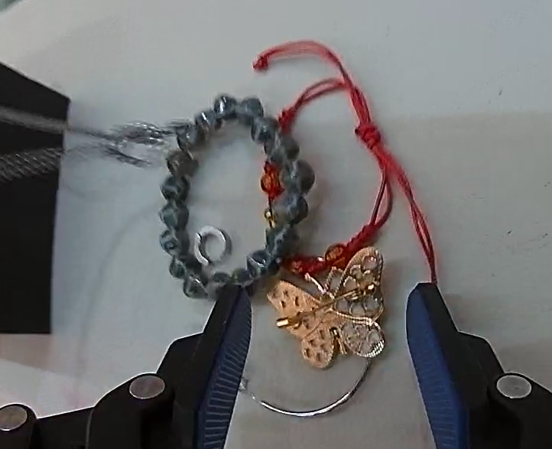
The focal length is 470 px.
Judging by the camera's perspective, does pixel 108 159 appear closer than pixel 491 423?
No

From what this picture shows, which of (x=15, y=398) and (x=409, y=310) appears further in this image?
(x=15, y=398)

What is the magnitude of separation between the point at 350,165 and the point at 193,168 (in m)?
0.060

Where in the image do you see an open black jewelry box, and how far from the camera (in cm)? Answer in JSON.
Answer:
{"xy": [5, 219], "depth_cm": 17.9}

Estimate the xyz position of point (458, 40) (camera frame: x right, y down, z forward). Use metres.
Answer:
(0.057, -0.057, 0.131)

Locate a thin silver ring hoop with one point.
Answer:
(319,406)

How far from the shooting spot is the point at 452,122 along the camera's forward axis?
0.130m

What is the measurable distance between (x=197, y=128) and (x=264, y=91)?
0.089ft

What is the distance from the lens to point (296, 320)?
14.2cm

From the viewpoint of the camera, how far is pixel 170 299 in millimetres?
167

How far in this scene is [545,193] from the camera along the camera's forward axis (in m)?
0.114

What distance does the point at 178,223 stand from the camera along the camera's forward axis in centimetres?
16.7

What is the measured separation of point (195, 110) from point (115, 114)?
0.046 m

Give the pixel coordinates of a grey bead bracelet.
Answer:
(235,188)

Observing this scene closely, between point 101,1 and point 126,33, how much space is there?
0.038m

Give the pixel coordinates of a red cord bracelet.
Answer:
[380,150]

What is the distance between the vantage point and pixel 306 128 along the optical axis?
0.152 metres

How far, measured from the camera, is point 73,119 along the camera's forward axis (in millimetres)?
211

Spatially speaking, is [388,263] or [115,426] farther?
[388,263]

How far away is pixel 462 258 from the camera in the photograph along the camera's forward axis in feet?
0.404

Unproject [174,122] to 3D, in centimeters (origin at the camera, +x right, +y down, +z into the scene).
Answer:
(-4.0, -3.9, 17.9)

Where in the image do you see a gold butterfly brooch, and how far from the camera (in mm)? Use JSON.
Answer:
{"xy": [338, 310], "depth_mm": 136}
